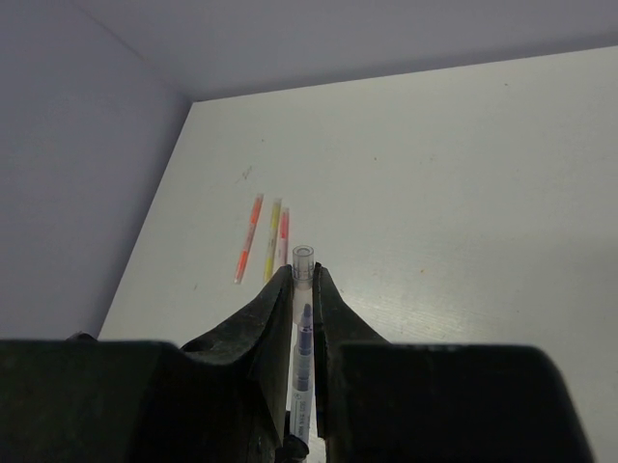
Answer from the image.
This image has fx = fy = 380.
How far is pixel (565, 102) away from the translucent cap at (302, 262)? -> 445 millimetres
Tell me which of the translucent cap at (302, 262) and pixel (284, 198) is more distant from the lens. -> Pixel (284, 198)
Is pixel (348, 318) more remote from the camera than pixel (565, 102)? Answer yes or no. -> No
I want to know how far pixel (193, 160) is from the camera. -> 772 millimetres
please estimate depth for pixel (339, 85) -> 634 millimetres
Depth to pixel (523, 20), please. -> 443 millimetres
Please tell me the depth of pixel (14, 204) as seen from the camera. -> 626 millimetres
